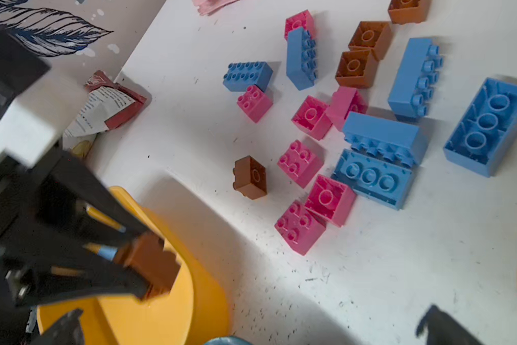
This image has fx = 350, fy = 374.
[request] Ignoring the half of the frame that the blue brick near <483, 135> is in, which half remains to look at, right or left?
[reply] left
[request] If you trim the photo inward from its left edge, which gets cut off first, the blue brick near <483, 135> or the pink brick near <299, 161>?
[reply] the pink brick
